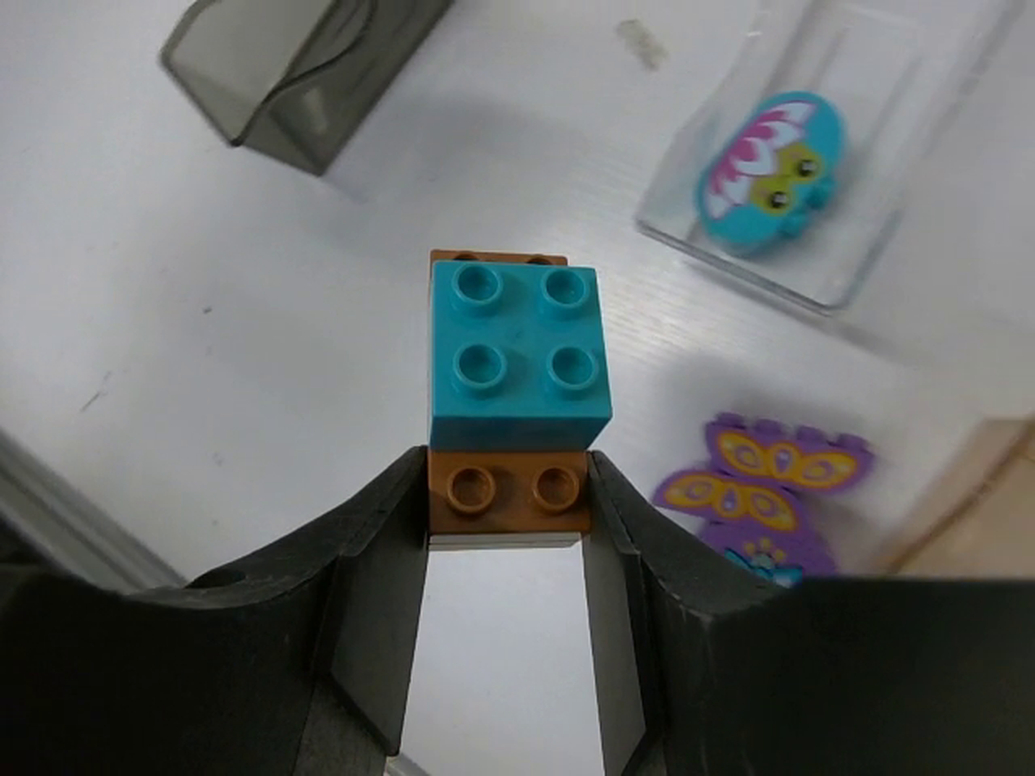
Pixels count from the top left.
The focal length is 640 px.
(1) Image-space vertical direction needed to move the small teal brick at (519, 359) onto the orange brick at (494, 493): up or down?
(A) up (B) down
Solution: B
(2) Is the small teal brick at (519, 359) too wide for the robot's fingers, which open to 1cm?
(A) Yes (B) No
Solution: A
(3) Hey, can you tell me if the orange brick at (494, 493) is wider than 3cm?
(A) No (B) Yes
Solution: A
